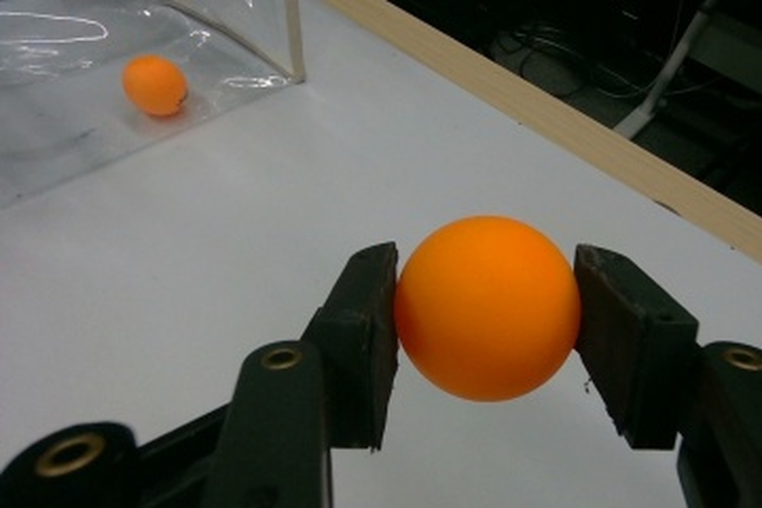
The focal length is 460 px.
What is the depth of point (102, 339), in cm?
23.6
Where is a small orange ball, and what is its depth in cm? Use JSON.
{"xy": [153, 81], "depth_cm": 31.4}
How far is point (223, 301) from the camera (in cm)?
26.0
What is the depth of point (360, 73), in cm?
41.5
